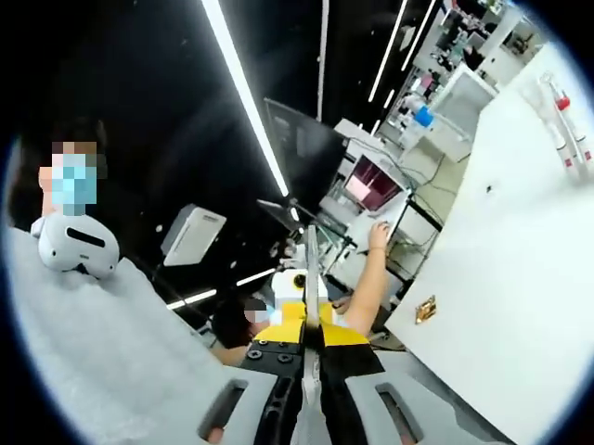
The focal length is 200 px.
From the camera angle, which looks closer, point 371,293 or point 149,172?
point 371,293

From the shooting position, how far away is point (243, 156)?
8.820ft

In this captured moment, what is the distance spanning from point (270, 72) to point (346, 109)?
299.3 centimetres

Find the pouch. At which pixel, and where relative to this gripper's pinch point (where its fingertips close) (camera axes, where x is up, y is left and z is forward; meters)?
(426, 311), offset (-0.125, -0.258, 0.242)

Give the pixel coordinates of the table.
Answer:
[520, 306]

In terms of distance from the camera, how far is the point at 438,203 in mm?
2326

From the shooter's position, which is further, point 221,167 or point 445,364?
point 221,167

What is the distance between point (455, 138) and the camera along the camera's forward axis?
1.884 metres

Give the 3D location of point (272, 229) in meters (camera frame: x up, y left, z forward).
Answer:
(0.085, 0.938, 4.907)

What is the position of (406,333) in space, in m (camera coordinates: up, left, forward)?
(-0.239, -0.229, 0.382)

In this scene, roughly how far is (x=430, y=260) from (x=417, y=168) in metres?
3.371

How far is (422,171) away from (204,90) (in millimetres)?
3645

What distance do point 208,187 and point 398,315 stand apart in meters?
2.799

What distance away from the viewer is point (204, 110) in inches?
63.58

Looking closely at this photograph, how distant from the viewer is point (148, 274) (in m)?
2.271

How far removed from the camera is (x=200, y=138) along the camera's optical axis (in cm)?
183.9

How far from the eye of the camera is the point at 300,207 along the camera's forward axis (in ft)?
5.542

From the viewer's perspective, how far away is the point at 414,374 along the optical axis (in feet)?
0.850

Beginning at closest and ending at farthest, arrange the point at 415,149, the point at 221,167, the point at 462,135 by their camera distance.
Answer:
the point at 462,135
the point at 221,167
the point at 415,149
